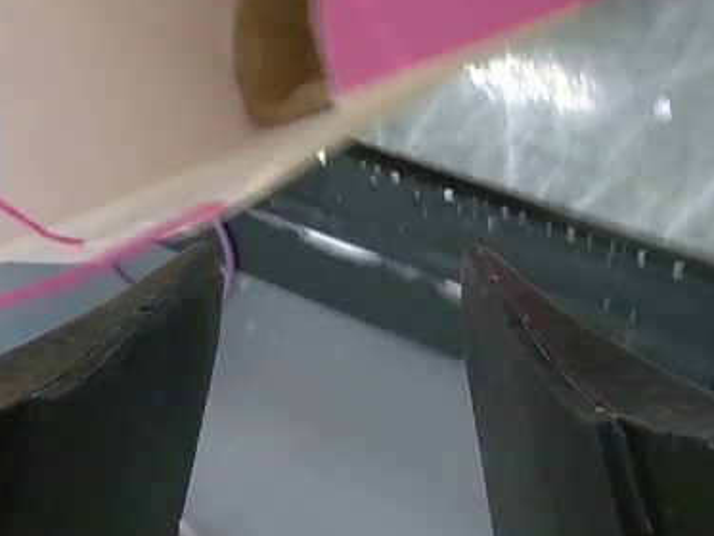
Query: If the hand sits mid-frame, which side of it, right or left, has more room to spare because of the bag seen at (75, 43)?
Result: right
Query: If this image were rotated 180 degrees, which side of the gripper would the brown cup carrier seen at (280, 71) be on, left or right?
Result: right
